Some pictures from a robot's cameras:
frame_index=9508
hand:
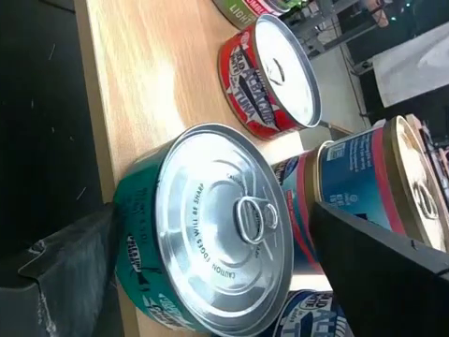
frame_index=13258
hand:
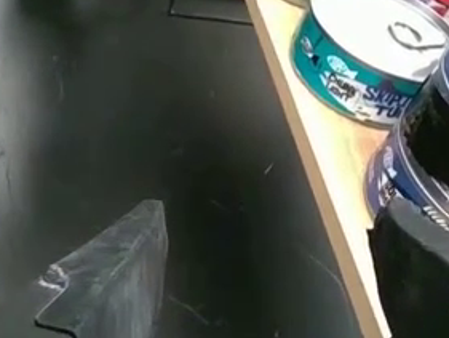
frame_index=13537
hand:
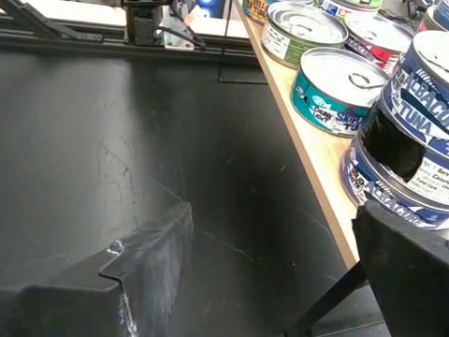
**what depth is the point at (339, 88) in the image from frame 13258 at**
around 0.244 m

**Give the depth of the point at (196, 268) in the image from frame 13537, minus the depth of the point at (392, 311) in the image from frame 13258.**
0.210 m

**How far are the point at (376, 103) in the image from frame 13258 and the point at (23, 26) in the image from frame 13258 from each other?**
around 0.337 m

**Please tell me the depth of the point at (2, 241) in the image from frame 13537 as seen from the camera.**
around 0.299 m

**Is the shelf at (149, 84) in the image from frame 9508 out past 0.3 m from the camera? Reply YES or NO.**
NO

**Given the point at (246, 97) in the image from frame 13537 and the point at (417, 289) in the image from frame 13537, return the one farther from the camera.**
the point at (246, 97) in the image from frame 13537

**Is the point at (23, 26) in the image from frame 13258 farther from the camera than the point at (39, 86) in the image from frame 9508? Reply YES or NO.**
YES

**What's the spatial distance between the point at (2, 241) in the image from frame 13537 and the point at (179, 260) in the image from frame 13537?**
around 0.285 m

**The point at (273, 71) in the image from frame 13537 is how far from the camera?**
around 0.293 m

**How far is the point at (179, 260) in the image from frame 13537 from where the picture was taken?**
around 0.092 m

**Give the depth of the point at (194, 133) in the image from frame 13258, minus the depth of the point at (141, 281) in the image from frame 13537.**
0.355 m

